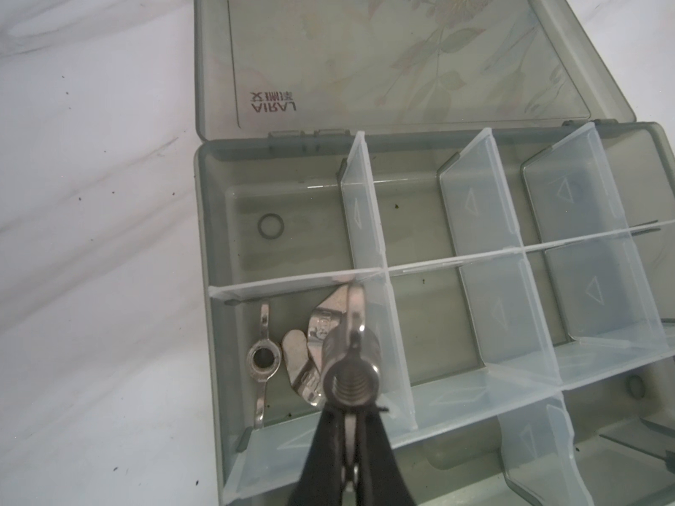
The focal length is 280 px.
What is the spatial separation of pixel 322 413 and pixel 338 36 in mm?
235

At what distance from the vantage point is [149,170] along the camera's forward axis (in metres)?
0.173

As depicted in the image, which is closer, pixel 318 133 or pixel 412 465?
pixel 318 133

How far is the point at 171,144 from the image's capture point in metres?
0.178

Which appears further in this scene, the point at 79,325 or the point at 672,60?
the point at 672,60

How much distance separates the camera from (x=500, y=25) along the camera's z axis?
242 mm

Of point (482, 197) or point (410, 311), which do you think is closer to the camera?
point (482, 197)

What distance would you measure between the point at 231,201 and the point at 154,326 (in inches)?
2.98

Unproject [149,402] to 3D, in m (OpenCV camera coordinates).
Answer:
(-0.096, 0.071, 0.152)

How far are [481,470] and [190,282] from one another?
0.659ft

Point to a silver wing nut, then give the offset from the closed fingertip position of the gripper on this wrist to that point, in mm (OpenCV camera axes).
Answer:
(351, 372), offset (0, -18, -17)

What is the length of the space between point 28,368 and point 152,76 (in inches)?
6.49

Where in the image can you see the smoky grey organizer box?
[213,210]

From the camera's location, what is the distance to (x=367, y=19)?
0.220 m

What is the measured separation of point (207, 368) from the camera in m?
0.159

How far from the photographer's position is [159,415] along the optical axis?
0.152 meters

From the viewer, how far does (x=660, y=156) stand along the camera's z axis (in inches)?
7.21

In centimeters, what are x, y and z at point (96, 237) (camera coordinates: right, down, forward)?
(-13.2, -0.8, 16.2)

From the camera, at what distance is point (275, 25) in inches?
8.05
